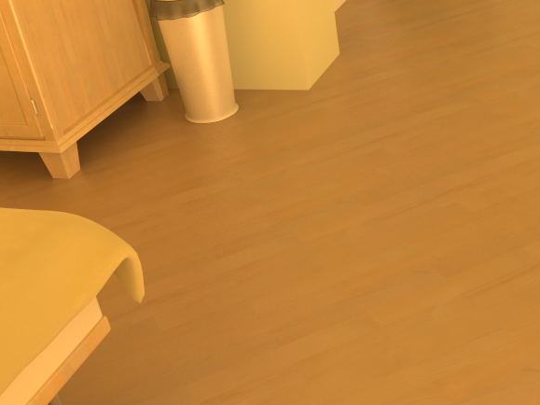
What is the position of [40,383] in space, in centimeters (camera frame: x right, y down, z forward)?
(-37, 29, 137)

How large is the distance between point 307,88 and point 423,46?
52 centimetres

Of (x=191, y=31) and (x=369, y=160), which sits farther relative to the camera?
(x=191, y=31)

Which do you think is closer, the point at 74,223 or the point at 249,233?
the point at 74,223

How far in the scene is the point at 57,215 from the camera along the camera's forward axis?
142 centimetres

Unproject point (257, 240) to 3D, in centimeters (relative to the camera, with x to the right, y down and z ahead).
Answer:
(-3, 9, 205)

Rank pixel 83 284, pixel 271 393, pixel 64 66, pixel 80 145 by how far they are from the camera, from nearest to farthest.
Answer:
pixel 83 284
pixel 271 393
pixel 64 66
pixel 80 145

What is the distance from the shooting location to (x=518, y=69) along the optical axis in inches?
107

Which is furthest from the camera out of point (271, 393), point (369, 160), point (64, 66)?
point (64, 66)

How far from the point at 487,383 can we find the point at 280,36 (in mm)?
1616

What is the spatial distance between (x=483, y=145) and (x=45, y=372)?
1400 mm

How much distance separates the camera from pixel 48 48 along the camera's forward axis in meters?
2.46

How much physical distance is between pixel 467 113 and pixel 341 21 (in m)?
1.11

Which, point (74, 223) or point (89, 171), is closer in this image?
point (74, 223)

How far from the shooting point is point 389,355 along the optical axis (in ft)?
5.25

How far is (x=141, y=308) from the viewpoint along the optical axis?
74.2 inches

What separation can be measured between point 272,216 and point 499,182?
0.59 metres

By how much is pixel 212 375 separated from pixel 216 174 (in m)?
0.87

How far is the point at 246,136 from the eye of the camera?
2598mm

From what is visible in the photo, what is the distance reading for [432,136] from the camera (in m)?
2.39

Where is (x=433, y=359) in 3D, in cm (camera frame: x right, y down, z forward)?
(31, 30, 157)

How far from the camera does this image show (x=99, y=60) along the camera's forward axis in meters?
2.68

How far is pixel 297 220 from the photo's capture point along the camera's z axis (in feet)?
6.90
